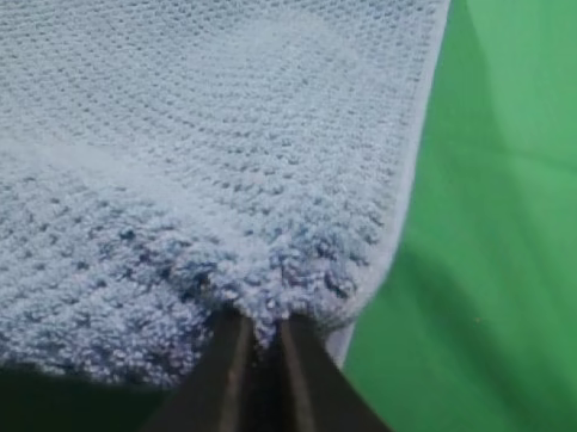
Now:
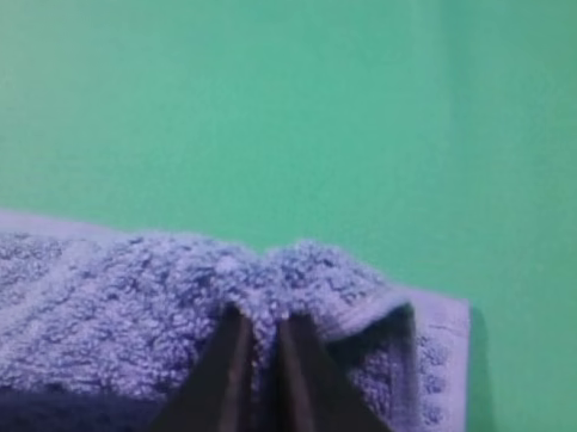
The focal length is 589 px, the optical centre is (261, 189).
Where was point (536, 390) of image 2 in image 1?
[514, 115]
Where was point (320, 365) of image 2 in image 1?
on the gripper
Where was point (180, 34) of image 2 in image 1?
out of view
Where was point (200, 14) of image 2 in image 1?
out of view
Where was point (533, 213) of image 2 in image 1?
[530, 27]
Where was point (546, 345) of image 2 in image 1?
[524, 94]
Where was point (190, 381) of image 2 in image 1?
on the gripper
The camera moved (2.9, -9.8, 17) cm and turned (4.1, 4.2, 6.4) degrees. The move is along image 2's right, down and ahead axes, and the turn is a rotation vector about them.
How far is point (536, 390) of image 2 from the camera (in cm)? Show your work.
Same point in image 1: (514, 115)
Lens distortion: small
With the camera's turn undone = (514, 115) rotated by (-4.1, -4.2, -6.4) degrees = (456, 135)
Shift in y = 135 − 390 = -255 px
Pixels from centre = 135 − 189 = -54 px
Depth = (focal length × move down − pixels from centre × move ahead) ÷ shift = (589 × (-9.8) − (-54) × 17) ÷ (-255) = (-5772.2 − (-918)) ÷ (-255) = -4854.2 ÷ (-255) = 19.0 cm
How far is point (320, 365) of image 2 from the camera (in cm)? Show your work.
Same point in image 1: it moves with the camera, so can't triangulate
Depth ≈ 9.6 cm
